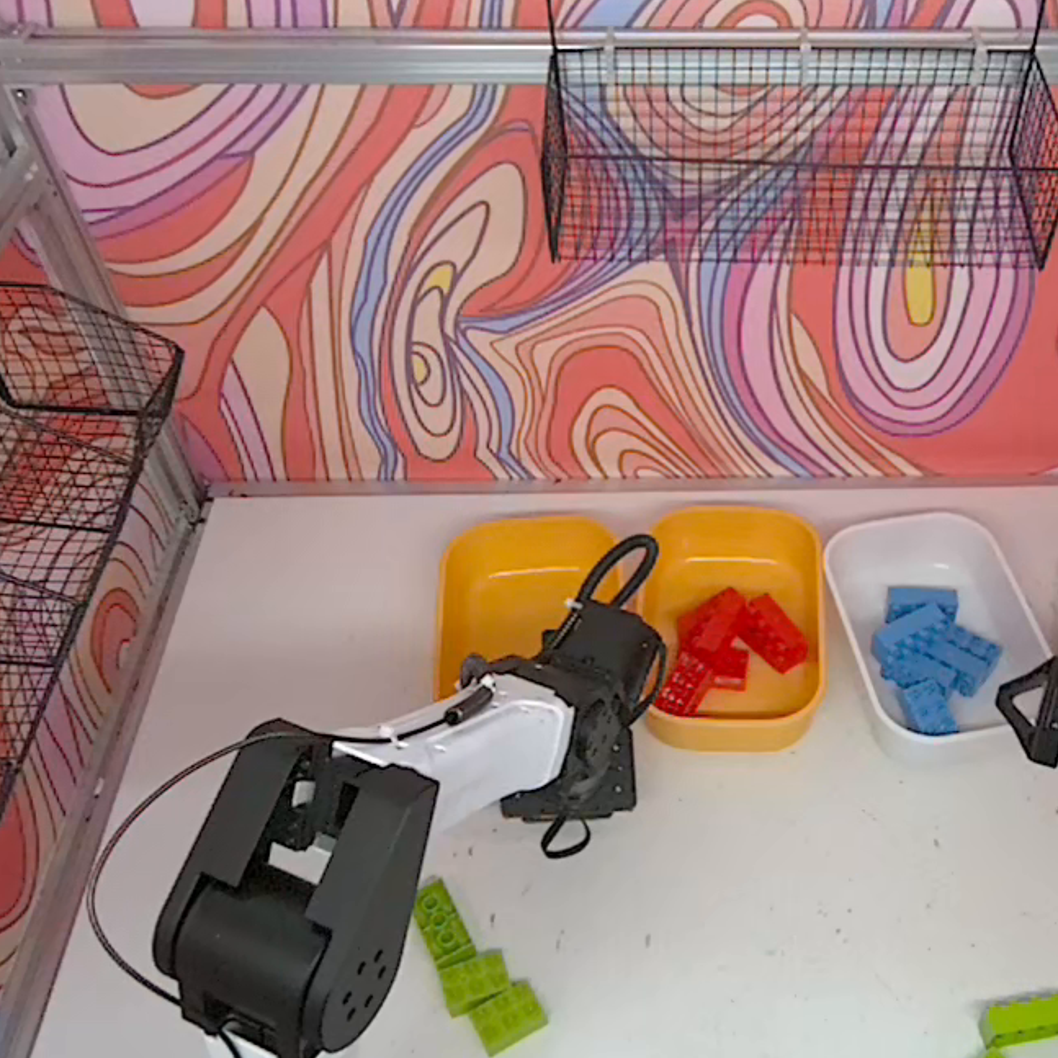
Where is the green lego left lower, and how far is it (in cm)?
(512, 1017), 86.8 cm
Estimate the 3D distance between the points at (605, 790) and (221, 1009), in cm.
40.3
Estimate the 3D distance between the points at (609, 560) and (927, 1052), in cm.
42.5
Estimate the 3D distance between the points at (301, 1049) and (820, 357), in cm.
84.1
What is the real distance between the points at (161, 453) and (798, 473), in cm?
65.6
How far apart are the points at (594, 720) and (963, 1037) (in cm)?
38.0
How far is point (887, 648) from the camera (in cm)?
104.0
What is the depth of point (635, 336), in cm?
116.3
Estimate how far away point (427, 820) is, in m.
0.55
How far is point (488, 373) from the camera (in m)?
1.19
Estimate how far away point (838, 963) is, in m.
0.92
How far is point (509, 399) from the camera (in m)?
1.21
